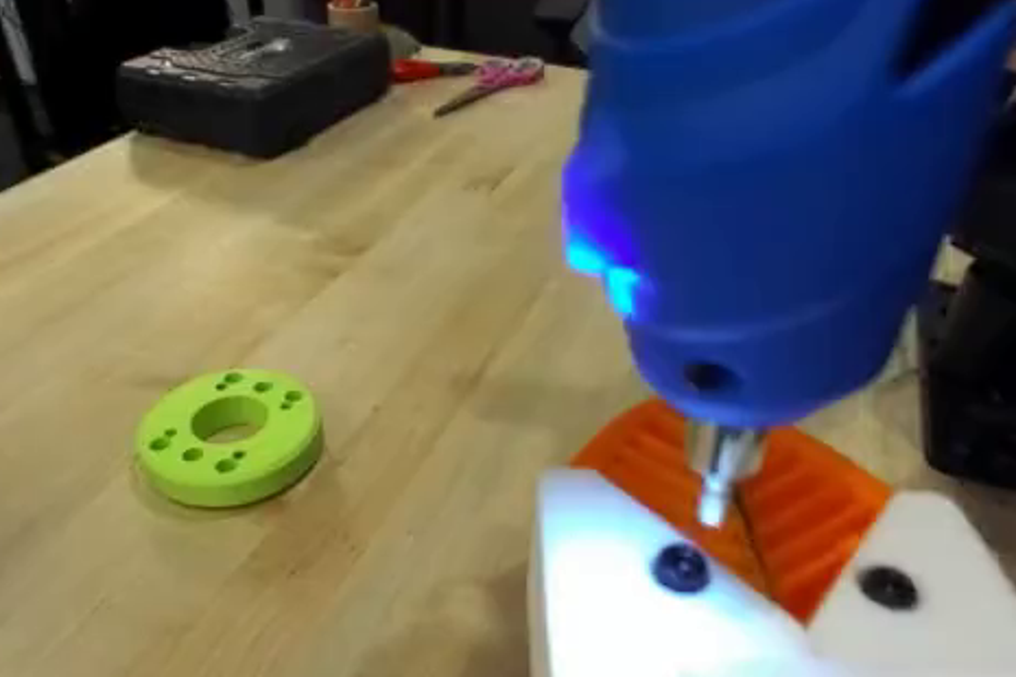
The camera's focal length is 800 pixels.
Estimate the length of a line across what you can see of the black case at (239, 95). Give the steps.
Physical size ~ 26.2 cm
Edge pixels: (137, 128), (387, 48)
Apparent size = sqrt((387 - 137)**2 + (128 - 48)**2) = 262 px
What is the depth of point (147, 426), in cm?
39.4
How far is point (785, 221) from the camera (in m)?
0.08
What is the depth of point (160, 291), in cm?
53.3
